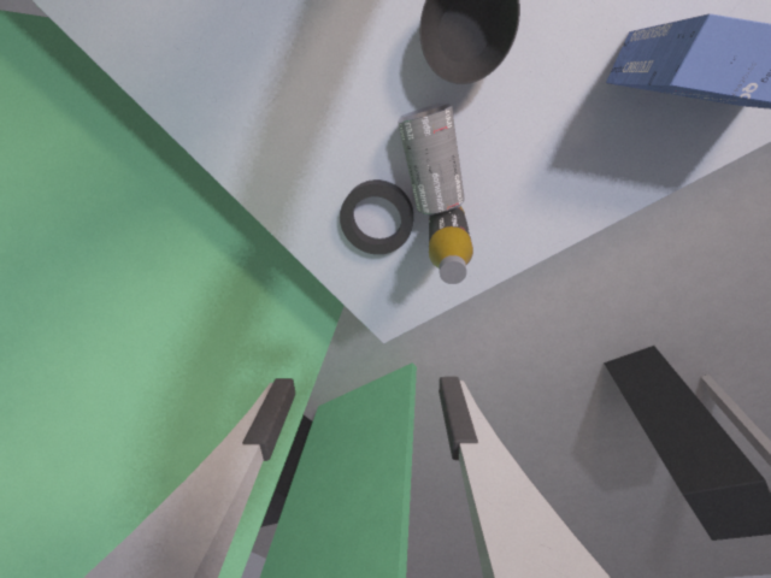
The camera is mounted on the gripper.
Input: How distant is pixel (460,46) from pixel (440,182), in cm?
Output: 15.0 cm.
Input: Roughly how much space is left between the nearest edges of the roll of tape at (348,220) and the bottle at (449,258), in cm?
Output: 2.4 cm.
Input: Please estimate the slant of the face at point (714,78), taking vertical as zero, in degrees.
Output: 90 degrees.
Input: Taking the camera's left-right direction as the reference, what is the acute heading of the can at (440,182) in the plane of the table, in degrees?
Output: 75 degrees.
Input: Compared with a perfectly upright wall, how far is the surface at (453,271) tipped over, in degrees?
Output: 90 degrees.
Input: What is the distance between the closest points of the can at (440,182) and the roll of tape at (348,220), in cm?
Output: 1.1 cm.
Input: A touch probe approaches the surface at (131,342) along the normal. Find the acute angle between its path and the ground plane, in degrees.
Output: 0 degrees.
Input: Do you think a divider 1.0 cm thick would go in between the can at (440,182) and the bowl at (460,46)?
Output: Yes.
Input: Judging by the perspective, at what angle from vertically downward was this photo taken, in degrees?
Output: 35 degrees.
